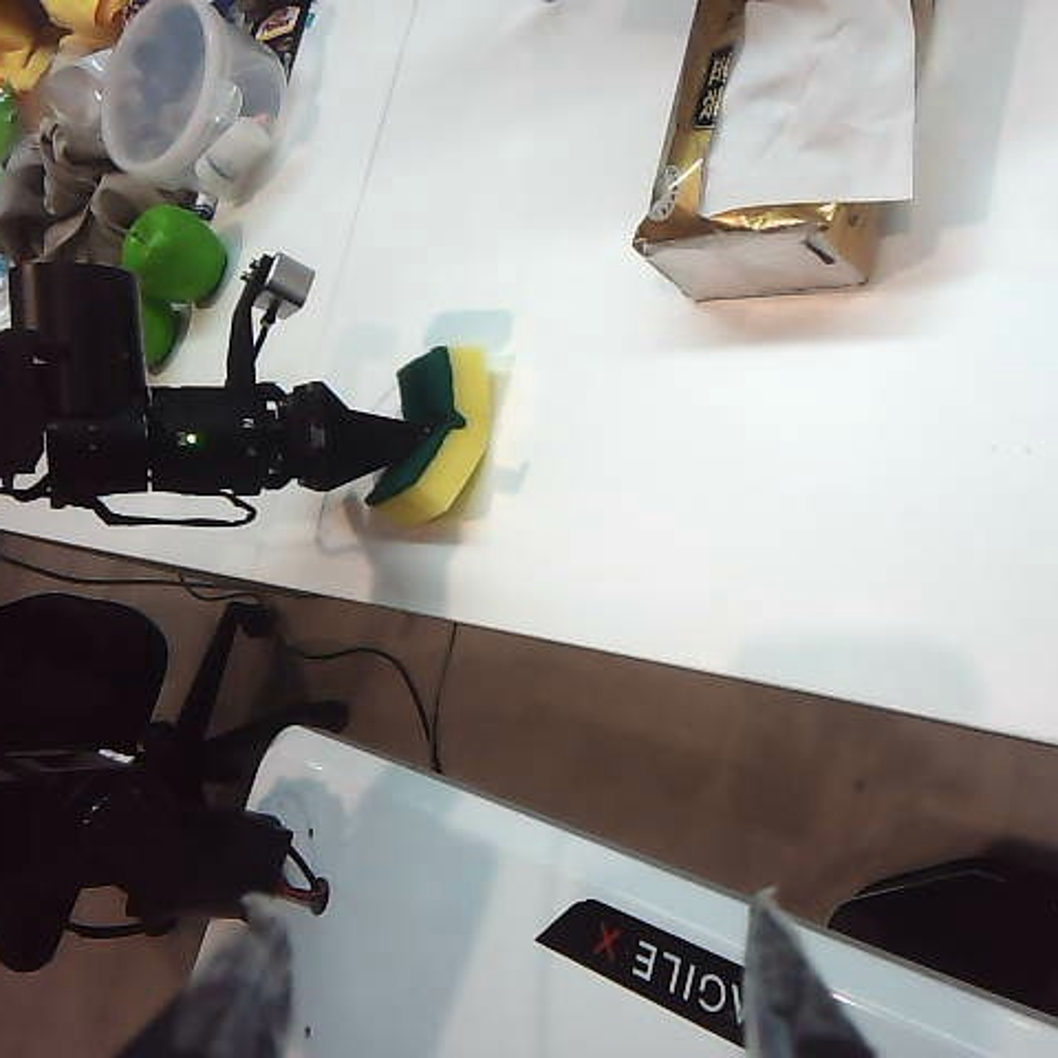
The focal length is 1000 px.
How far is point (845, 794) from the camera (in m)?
1.233
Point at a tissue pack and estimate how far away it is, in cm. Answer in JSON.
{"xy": [772, 247], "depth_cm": 42.1}
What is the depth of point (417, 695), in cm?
180.8
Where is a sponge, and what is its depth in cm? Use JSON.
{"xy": [444, 386], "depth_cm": 58.4}
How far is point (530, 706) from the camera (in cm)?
161.8
